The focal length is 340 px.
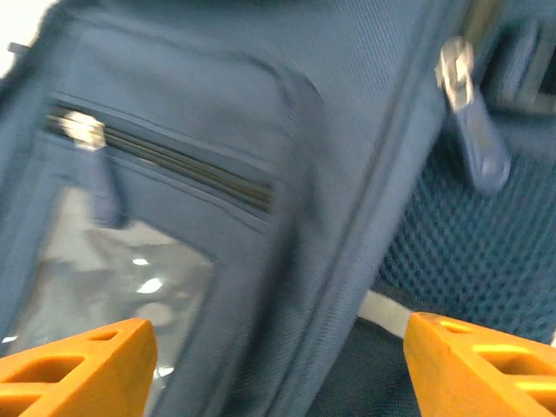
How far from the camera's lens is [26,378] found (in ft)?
0.222

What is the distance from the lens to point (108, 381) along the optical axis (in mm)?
70

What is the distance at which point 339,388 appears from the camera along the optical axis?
0.491 ft

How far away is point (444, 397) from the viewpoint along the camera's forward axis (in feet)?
0.241

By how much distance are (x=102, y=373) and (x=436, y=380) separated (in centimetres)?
7.2

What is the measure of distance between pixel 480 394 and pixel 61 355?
0.083 m

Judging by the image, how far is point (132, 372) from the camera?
0.265 ft

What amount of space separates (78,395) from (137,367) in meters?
0.024

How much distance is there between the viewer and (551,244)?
0.415 ft

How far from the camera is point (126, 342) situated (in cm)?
7.8

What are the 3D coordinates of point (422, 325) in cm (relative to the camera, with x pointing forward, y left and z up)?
(8.3, -3.6, -2.9)

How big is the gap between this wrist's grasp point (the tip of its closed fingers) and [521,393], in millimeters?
54

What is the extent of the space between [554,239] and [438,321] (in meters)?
0.079

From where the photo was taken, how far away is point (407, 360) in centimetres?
9.3

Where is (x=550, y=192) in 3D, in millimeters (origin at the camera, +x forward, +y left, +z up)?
(129, -106, 6)

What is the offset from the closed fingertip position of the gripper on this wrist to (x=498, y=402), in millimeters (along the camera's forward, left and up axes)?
(-37, -35, 2)

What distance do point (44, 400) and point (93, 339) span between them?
0.85 inches

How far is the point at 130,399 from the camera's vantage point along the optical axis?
0.080m

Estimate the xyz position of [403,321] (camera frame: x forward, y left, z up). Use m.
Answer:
(0.143, -0.054, -0.047)
